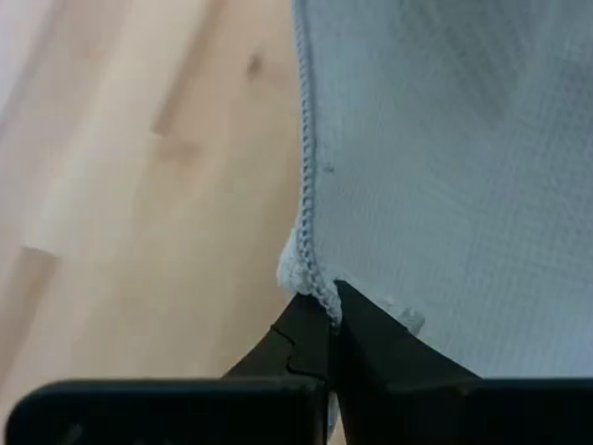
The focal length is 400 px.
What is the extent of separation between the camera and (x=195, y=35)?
0.887 feet

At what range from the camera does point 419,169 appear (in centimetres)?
19.0

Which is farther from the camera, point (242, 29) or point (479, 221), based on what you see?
point (242, 29)

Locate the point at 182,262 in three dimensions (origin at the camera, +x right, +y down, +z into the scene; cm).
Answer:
(-7.1, 2.5, 24.7)

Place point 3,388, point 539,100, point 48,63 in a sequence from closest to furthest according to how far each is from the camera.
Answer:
point 539,100 < point 3,388 < point 48,63

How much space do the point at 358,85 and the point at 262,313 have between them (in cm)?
14.3

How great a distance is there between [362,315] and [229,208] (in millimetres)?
183

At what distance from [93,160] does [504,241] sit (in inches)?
9.55

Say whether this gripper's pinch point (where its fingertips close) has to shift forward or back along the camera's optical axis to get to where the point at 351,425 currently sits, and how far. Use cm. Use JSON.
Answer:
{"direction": "back", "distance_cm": 3.1}

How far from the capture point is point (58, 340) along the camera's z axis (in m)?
0.236

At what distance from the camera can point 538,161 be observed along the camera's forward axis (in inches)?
7.44

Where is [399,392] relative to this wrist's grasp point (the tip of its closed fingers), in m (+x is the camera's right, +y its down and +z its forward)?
(0.006, 0.003, -0.055)

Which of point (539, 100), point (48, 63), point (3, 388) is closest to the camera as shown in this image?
point (539, 100)

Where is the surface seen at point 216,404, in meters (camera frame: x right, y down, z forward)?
(-0.007, 0.016, 0.035)

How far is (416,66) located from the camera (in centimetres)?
18.7

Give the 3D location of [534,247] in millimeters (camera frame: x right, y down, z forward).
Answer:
(112, 12, 189)

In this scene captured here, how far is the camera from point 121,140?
25.7 centimetres

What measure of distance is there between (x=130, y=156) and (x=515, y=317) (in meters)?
0.238

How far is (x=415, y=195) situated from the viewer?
19.0 cm

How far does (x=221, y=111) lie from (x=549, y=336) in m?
0.224

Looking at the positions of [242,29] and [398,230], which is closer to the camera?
[398,230]

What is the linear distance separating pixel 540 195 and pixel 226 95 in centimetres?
19.2

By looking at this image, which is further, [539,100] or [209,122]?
[209,122]

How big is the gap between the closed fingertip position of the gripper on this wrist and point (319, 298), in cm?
2.0

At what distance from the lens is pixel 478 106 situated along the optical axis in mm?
192

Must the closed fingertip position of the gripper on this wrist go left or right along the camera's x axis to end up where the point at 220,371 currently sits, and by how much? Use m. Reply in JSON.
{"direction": "left", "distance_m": 0.054}

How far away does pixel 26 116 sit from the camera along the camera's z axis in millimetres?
255
